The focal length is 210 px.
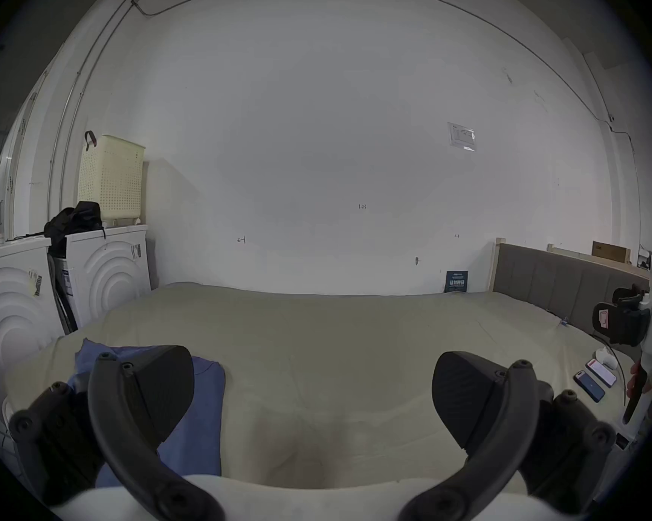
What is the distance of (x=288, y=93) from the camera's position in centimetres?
93.1

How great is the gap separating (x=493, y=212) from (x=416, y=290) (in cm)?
75.5

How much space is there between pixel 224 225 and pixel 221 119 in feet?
2.05

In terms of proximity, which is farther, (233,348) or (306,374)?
(233,348)

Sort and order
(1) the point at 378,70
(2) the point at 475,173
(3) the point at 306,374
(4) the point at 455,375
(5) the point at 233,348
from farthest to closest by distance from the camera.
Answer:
1. (2) the point at 475,173
2. (1) the point at 378,70
3. (5) the point at 233,348
4. (3) the point at 306,374
5. (4) the point at 455,375

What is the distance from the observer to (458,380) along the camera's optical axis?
0.219 ft

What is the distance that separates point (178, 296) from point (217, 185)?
2.032 ft

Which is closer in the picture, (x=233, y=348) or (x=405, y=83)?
(x=233, y=348)

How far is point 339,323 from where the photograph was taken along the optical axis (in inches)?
30.24

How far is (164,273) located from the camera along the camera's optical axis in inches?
43.16

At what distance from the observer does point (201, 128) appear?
94.0 centimetres

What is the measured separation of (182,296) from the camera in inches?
34.39

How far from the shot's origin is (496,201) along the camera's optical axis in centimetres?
110.3

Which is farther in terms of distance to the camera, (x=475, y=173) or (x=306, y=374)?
(x=475, y=173)

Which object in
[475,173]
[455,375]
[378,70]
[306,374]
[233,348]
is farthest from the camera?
[475,173]

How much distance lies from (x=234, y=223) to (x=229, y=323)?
1.931 ft

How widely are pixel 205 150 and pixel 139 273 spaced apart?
792mm

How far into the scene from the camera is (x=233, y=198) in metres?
1.04

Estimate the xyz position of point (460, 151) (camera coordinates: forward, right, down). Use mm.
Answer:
(1040, 841, -659)

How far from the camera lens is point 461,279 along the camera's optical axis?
3.884 ft

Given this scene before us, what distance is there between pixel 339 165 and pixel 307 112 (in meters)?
0.35

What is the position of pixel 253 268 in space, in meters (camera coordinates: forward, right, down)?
(1.112, -0.390, 0.044)

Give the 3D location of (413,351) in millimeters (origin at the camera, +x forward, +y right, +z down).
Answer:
(577, 266, 277)
